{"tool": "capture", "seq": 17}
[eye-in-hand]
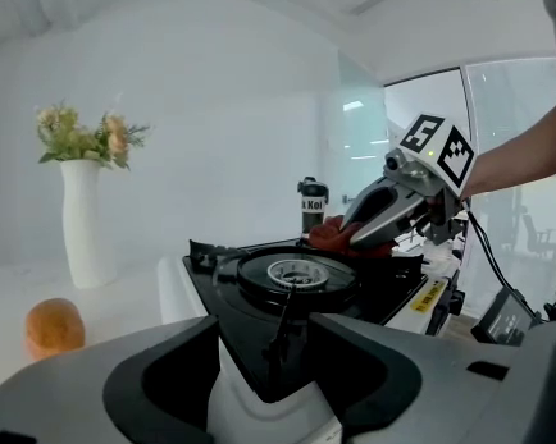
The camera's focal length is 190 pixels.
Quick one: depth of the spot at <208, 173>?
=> about 99.6 centimetres
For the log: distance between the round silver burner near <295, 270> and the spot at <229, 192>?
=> about 93.4 centimetres
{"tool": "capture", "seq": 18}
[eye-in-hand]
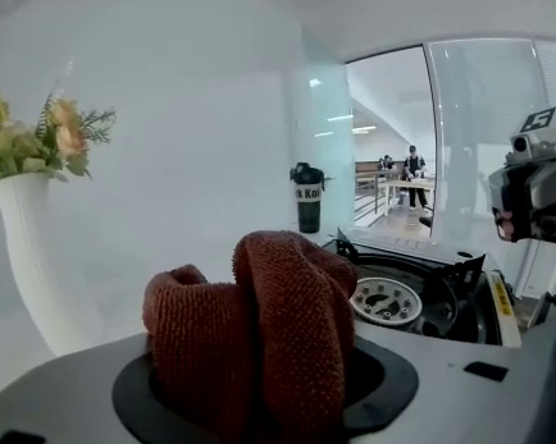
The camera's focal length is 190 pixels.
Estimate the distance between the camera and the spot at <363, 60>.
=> about 165.8 centimetres
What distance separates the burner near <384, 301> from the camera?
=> about 16.9 centimetres
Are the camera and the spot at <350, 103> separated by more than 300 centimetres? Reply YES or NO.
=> NO
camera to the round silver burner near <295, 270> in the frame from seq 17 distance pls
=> about 22.7 centimetres
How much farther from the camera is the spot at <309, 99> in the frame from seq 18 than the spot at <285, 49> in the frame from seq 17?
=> 28.5 centimetres
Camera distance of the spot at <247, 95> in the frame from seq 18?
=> about 100.5 centimetres
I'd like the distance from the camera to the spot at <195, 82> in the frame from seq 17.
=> about 86.6 centimetres
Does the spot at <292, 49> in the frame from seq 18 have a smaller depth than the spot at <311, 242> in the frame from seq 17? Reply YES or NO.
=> NO
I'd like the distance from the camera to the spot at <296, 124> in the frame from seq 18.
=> about 134.2 centimetres
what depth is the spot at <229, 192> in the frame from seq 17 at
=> about 108.3 centimetres
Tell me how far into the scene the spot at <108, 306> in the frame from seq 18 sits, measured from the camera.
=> about 26.0 centimetres
